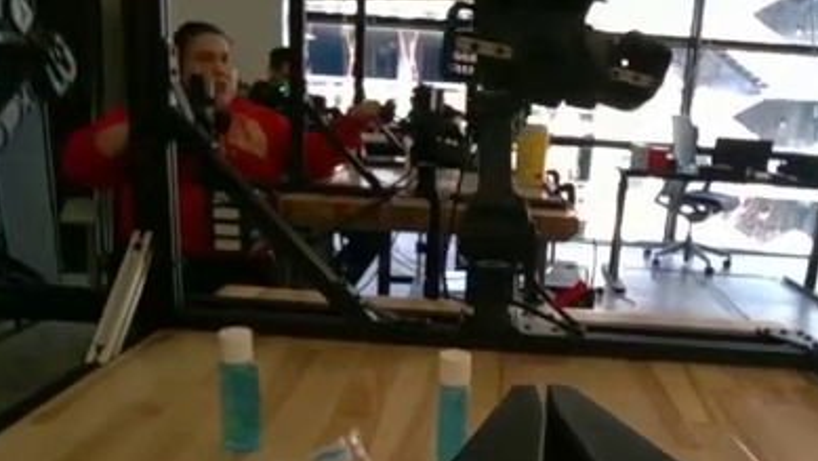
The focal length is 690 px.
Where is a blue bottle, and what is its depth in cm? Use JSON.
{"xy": [238, 371], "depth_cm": 49.1}
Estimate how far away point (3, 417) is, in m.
0.524
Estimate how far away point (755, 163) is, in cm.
378.3
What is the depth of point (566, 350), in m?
0.747
